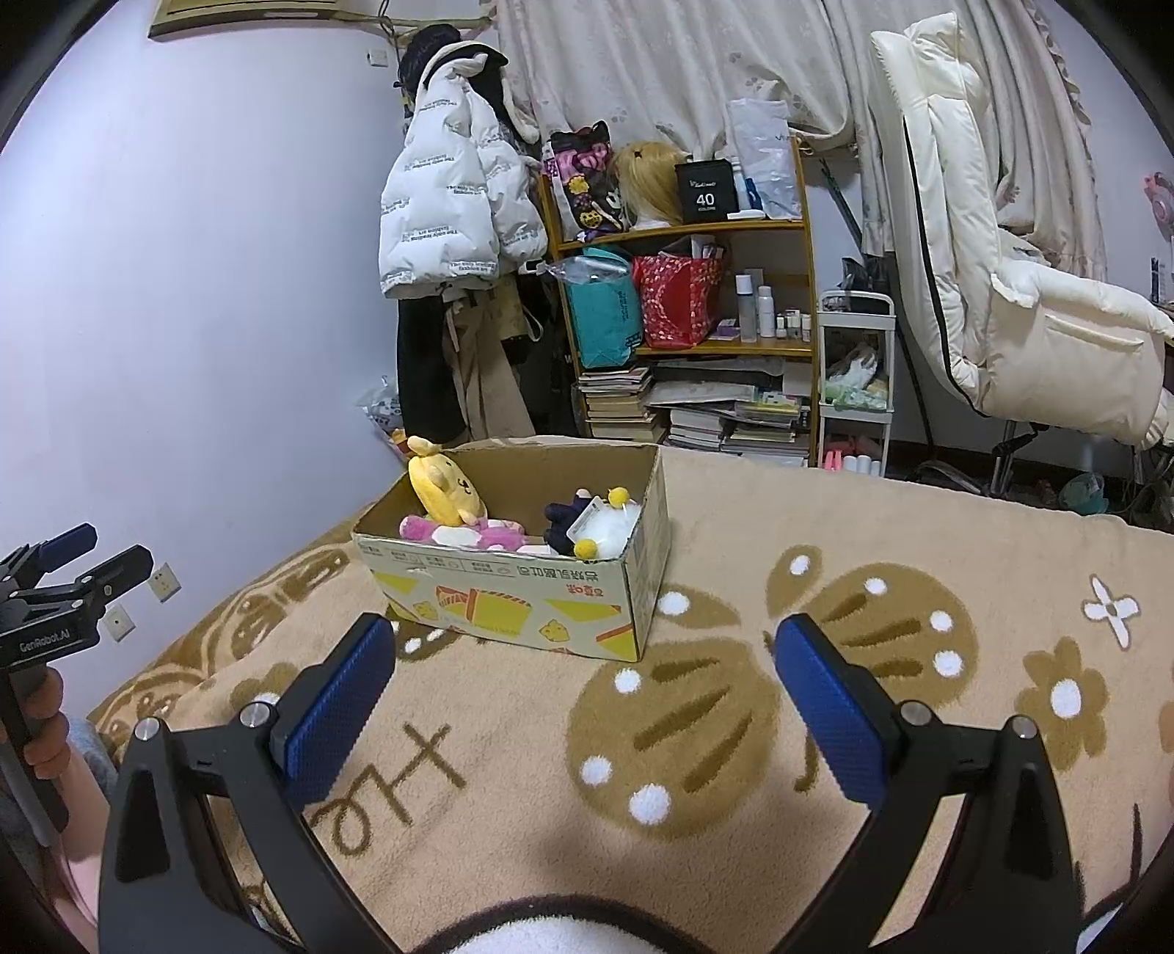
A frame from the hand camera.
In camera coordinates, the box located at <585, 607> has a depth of 306 mm.
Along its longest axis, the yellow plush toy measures 95 mm.
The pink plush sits 397 mm from the camera.
